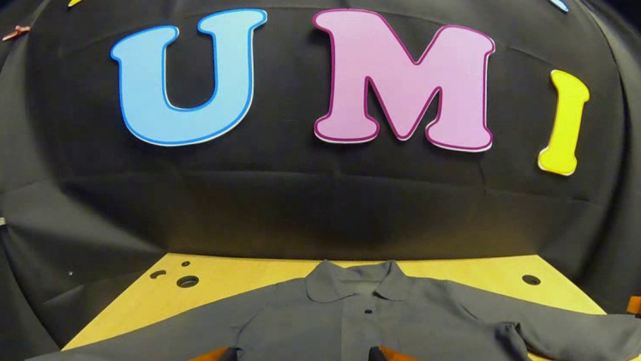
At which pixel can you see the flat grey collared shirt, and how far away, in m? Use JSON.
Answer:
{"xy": [349, 344], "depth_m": 0.343}

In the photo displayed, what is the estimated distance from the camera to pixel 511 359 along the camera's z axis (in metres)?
0.25

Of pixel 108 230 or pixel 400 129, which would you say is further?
pixel 108 230

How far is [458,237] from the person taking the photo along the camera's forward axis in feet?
1.89

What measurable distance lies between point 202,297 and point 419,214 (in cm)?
49.3

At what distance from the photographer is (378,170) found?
1.683 ft

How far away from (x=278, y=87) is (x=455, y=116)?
1.074 feet

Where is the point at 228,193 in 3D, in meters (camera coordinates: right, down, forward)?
(-0.188, 0.026, 0.541)

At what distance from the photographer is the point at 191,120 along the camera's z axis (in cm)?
47.3

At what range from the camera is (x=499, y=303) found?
0.41 m

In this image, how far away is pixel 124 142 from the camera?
0.48m

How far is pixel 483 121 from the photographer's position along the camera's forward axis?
466 millimetres

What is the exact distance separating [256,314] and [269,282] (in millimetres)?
124

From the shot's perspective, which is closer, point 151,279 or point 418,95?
point 418,95

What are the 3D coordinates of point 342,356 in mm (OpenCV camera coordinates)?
(36, 281, 315)

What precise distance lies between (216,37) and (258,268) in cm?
57.1

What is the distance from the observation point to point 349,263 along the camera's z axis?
604 millimetres
